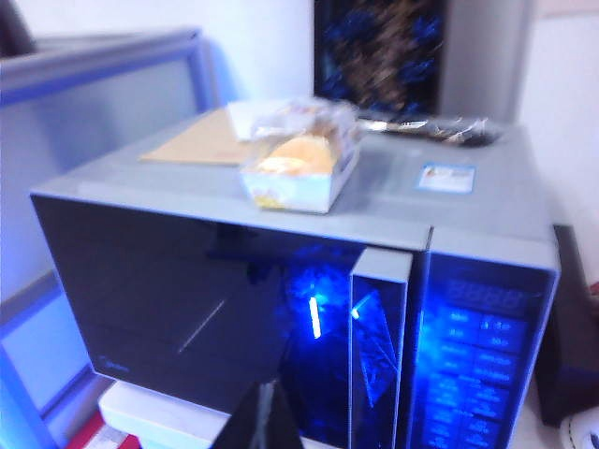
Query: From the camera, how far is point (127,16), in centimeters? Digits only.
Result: 94.0
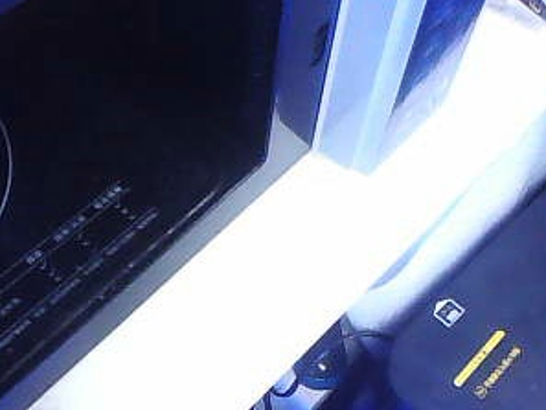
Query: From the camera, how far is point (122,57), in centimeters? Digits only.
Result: 43.9
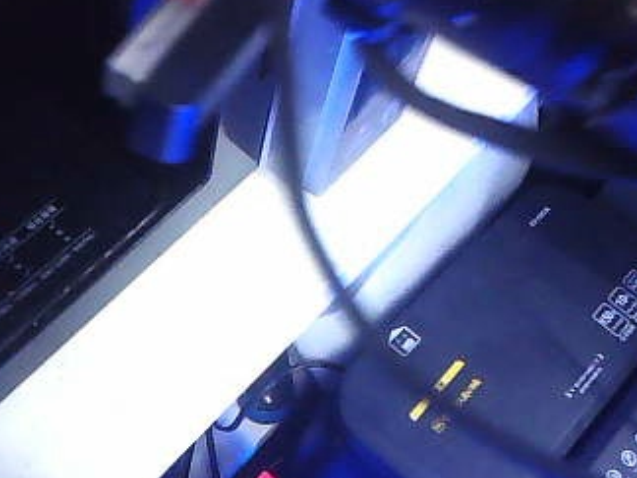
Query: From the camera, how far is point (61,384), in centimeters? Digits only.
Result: 39.4
